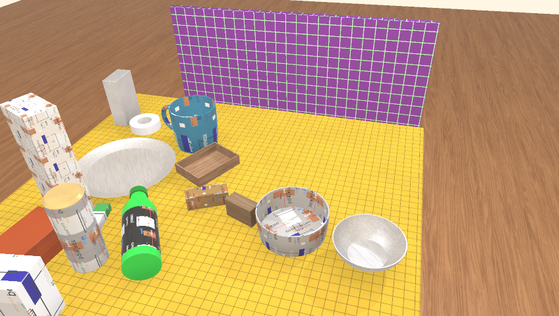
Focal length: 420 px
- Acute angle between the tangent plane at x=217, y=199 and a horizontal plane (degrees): 90
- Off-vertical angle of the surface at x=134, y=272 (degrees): 0
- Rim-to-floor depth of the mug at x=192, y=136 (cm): 8.3
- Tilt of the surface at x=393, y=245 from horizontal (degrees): 47
